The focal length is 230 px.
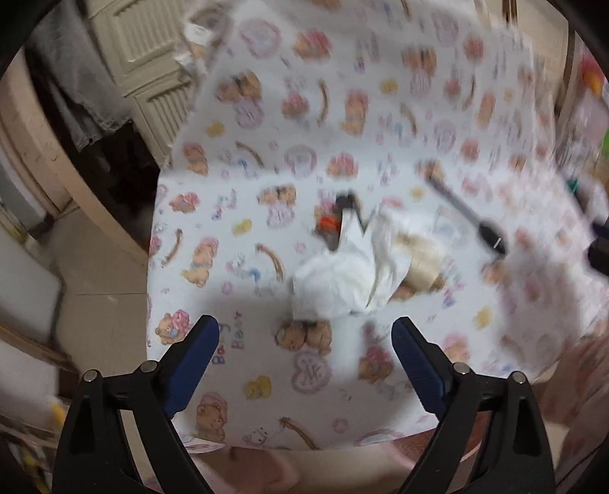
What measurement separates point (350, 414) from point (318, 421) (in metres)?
0.02

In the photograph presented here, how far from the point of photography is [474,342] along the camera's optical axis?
12.5 centimetres

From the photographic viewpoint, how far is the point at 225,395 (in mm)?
125

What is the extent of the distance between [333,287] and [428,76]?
0.709 feet

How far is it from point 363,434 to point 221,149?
10.26 inches

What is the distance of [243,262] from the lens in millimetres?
179

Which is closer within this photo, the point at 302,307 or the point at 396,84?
the point at 302,307

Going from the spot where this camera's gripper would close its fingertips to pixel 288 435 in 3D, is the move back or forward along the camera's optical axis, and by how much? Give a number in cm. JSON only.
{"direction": "back", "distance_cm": 2.1}

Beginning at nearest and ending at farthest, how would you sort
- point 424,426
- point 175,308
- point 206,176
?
point 424,426
point 175,308
point 206,176

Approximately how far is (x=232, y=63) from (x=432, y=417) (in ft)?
0.95

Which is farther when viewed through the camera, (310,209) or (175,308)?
(310,209)

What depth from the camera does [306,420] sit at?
115mm

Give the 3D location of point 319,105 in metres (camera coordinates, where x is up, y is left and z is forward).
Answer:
(0.132, -0.015, 0.178)

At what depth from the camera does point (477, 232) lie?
0.17 meters

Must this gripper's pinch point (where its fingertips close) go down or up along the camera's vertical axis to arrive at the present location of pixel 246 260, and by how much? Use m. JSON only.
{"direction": "up", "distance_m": 0.029}

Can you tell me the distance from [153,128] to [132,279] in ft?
1.89

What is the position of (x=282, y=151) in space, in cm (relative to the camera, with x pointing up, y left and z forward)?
(9.9, 1.9, 21.0)

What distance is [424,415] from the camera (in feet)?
0.35

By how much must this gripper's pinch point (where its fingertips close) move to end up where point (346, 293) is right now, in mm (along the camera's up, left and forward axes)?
(11, -27, 8)

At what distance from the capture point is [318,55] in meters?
0.14

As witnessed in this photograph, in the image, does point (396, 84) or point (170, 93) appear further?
point (170, 93)

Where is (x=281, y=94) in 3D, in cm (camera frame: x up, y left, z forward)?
(13.4, 1.8, 16.3)

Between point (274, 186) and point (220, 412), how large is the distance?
20.0 cm

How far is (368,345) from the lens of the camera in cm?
13.7

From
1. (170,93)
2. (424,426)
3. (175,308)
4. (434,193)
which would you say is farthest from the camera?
(170,93)

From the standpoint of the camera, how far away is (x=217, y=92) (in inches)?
5.87

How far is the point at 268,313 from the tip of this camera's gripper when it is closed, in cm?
3.5
